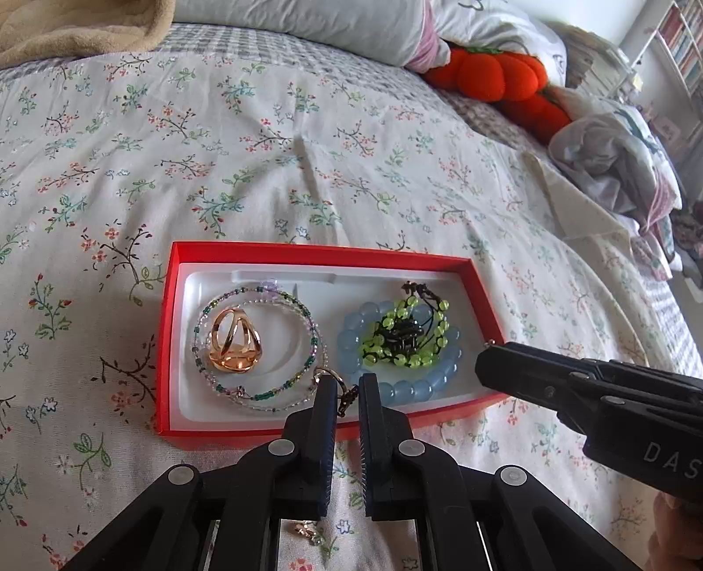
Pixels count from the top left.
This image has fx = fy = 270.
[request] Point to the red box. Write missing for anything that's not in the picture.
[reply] (x=307, y=259)
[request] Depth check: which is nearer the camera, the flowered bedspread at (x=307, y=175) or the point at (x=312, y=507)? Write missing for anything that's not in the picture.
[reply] the point at (x=312, y=507)
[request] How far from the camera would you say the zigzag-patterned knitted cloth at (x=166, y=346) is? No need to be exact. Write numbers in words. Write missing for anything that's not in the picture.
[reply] missing
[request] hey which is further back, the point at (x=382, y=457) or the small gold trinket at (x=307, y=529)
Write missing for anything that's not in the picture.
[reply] the small gold trinket at (x=307, y=529)
